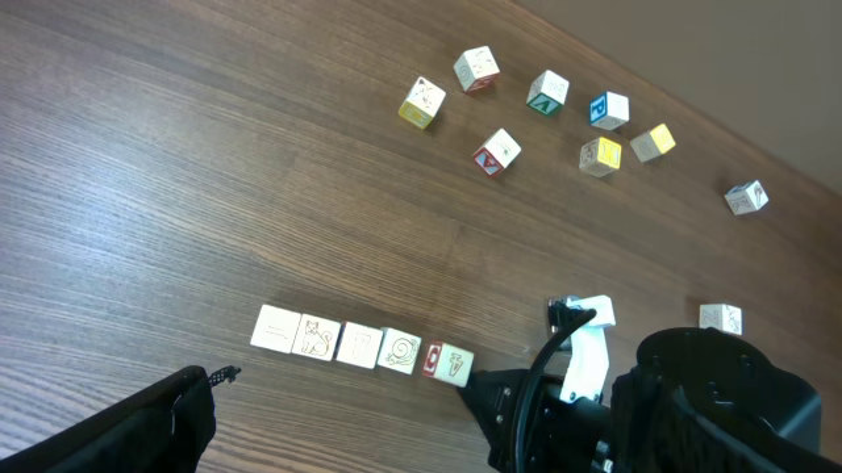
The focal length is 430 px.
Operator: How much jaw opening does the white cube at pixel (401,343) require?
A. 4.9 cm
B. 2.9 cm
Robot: B. 2.9 cm
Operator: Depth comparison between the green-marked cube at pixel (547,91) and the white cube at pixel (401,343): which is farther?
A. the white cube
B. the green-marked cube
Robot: B. the green-marked cube
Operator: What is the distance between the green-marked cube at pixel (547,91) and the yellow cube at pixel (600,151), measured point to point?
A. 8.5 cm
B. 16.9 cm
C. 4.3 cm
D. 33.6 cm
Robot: A. 8.5 cm
